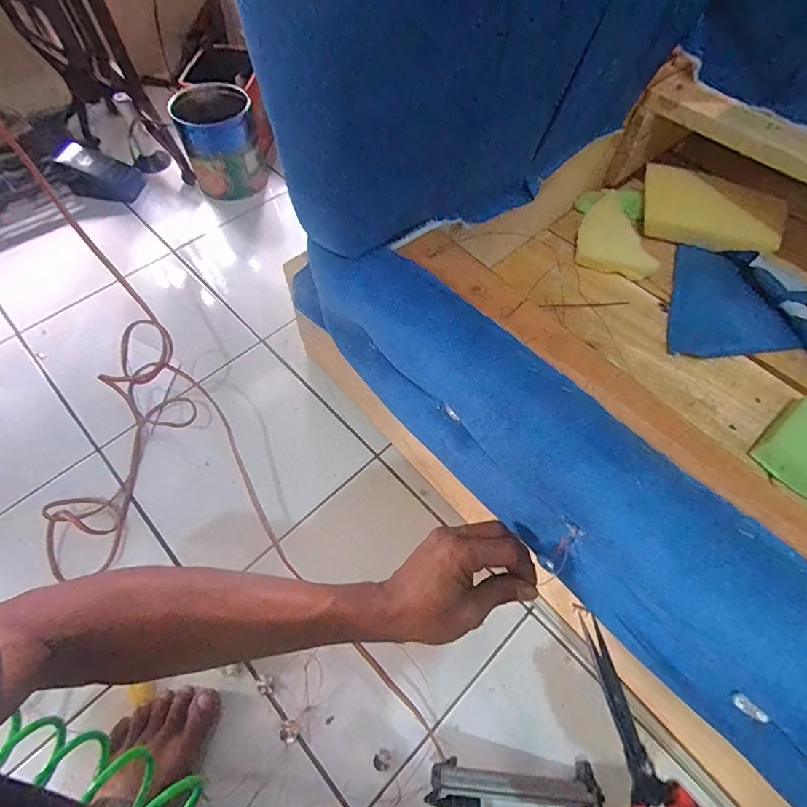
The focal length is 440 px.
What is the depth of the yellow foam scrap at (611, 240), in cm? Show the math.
Edges: (631, 191), (631, 281)
True size ≈ 12.1 cm
Size in pixels = 281 - 191 = 90 px
Distance = focal length * true size / size in pixels = 440 * 12.1 / 90 = 59.2 cm
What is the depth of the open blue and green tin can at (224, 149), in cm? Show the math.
Edges: (203, 83), (234, 200)
True size ≈ 25.0 cm
Size in pixels = sqrt((234 - 203)^2 + (200 - 83)^2) = 121 px
Distance = focal length * true size / size in pixels = 440 * 25.0 / 121 = 90.9 cm
